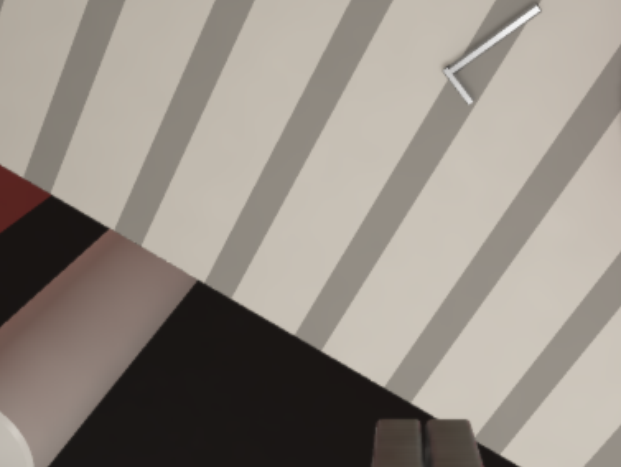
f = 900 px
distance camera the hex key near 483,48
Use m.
0.408 m.
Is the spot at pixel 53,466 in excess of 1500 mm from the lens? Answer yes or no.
No.
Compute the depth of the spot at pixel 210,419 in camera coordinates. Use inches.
34.6 in.
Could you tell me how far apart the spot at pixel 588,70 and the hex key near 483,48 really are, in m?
0.049 m.
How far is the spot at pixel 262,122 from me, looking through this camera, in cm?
45.9 cm.
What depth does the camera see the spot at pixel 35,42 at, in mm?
474 mm.
